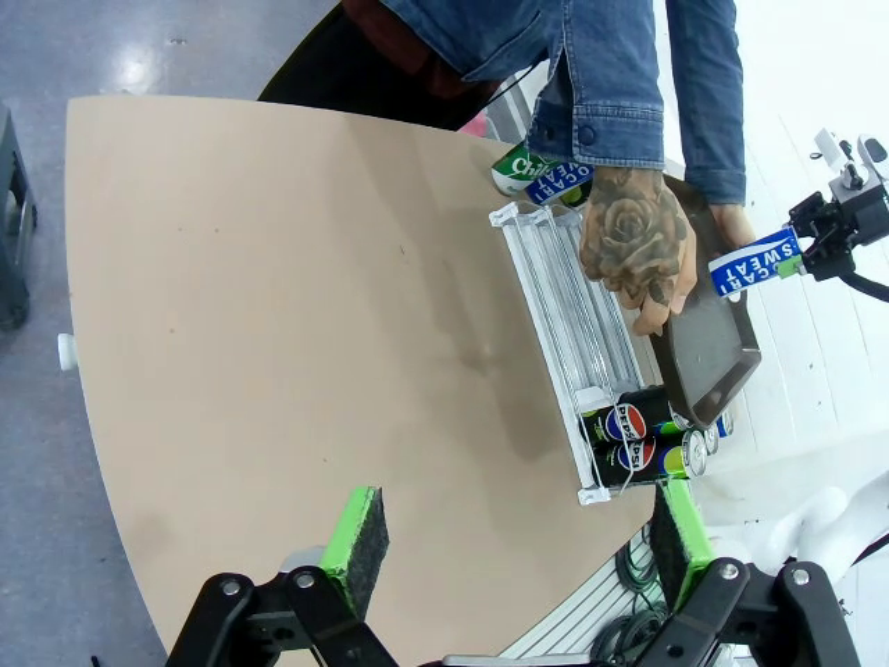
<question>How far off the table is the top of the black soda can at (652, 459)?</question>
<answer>The top of the black soda can at (652, 459) is 0.145 m above the table.</answer>
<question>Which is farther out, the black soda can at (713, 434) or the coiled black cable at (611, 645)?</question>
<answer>As for the black soda can at (713, 434) and the coiled black cable at (611, 645), the farther away is the coiled black cable.</answer>
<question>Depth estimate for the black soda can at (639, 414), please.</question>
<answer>From where the picture was taken, the black soda can at (639, 414) is about 0.529 m away.</answer>
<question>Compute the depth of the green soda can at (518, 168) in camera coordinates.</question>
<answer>The distance between the lens and the green soda can at (518, 168) is 0.610 m.</answer>
